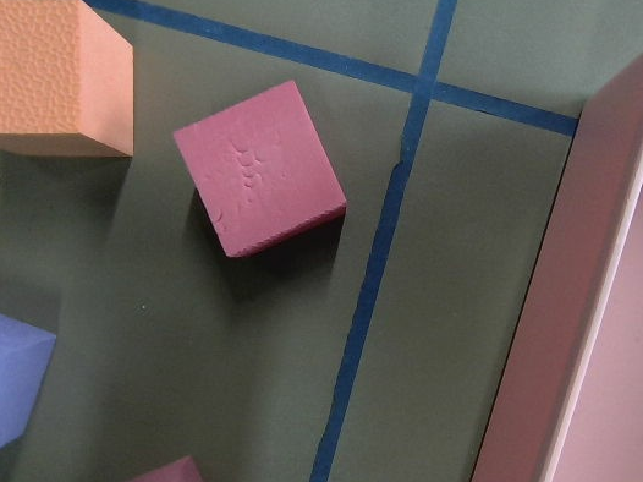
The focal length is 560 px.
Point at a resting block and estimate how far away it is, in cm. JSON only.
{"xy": [256, 158], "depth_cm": 24.4}
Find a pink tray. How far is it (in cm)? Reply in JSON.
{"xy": [609, 463], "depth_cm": 30.9}
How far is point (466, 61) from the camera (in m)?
0.30
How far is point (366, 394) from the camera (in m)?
0.30
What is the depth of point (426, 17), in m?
0.29
